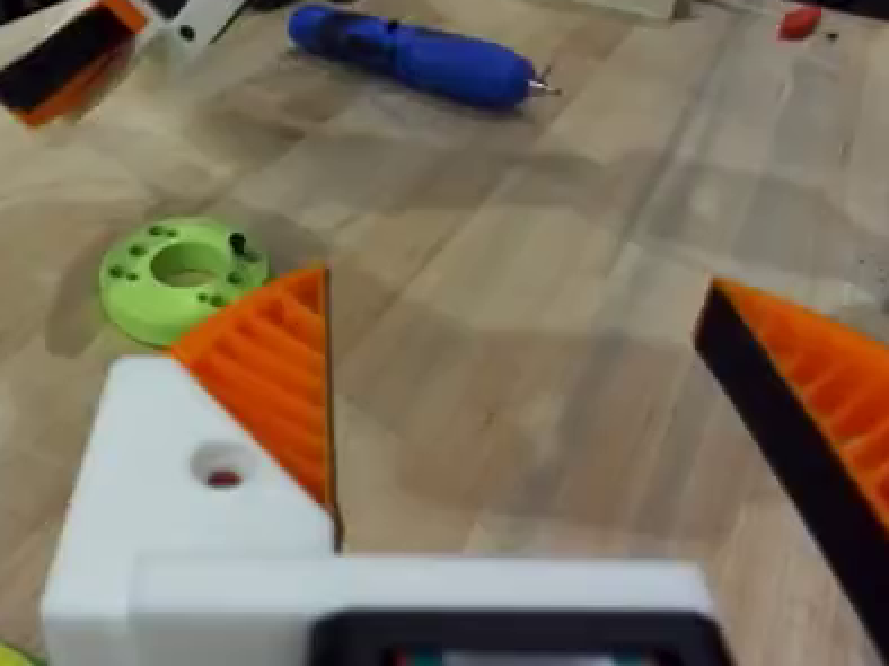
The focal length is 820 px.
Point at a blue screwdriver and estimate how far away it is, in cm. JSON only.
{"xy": [465, 68], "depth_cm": 61.0}
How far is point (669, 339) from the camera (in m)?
0.435
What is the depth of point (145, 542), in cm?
15.3
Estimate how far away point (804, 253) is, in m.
0.503
